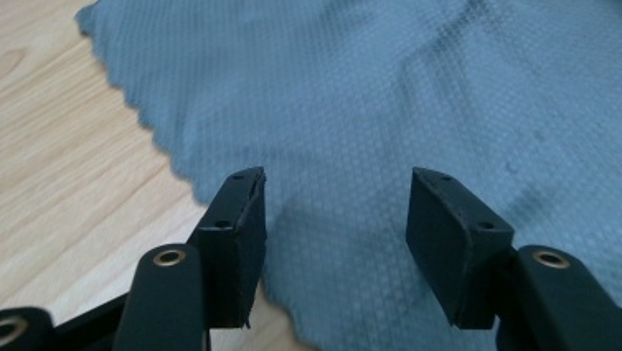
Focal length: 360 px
the cloth at x=408, y=84 distance from viewpoint: 5.4 in
excess range of the point at x=109, y=42 relative to the point at x=598, y=251: 2.0 in
spatial distance the point at x=428, y=56 to the cloth at x=408, y=84: 0.7 in
the point at x=18, y=0 vs the point at x=233, y=272 farther: The point at x=18, y=0
